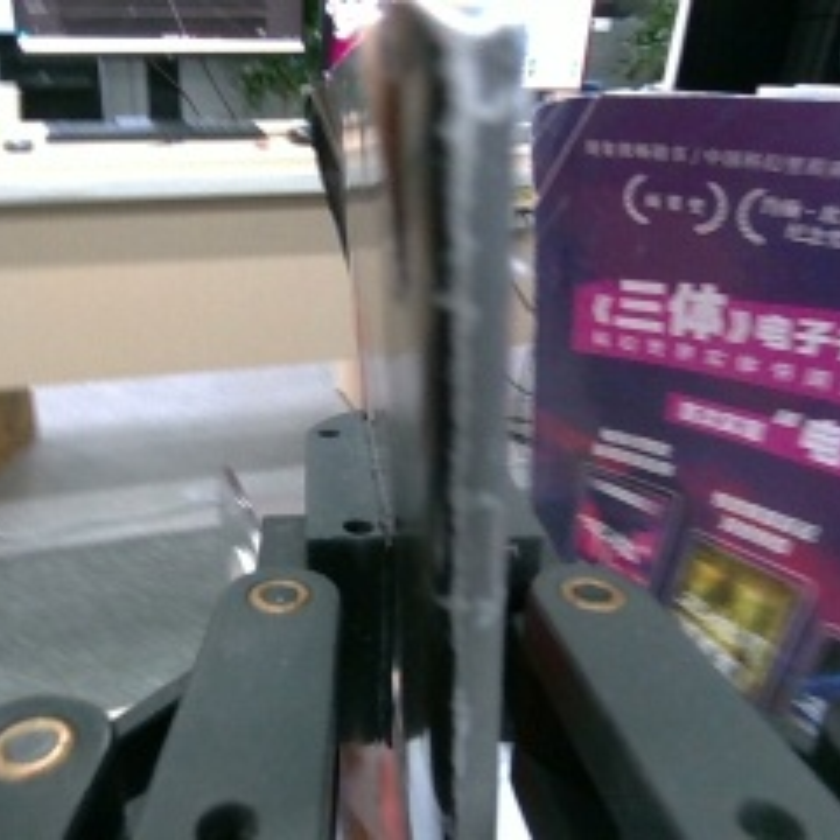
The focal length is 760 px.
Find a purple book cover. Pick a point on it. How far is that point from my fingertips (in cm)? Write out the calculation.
Where the fingertips would meet: pixel (392, 470), depth ≈ 11.4 cm
Purple book cover: pixel (806, 253), depth ≈ 18.6 cm
Ahead = object depth - fingertip depth = 18.6 - 11.4 = 7.2 cm
Right of the fingertips ≈ 10.9 cm
Down from the fingertips ≈ -4.9 cm
Straight-line distance = √(ahead² + right² + down²) = √(7.2² + 10.9² + (-4.9)²) = 14.0 cm
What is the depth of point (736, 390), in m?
0.213
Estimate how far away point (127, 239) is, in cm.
136.2
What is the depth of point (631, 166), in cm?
21.7
